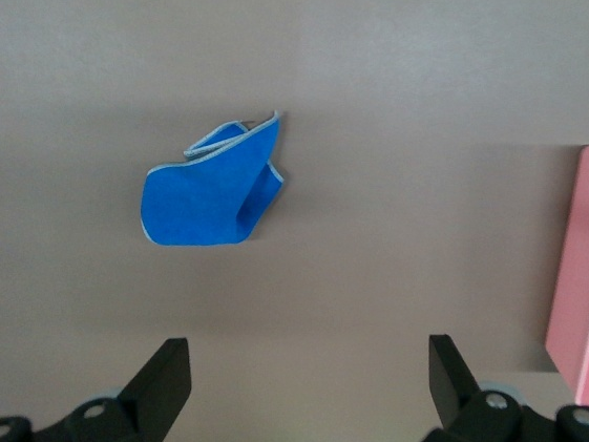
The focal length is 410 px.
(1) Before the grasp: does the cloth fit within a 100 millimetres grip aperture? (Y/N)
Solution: N.
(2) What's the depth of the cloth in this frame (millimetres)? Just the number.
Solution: 497
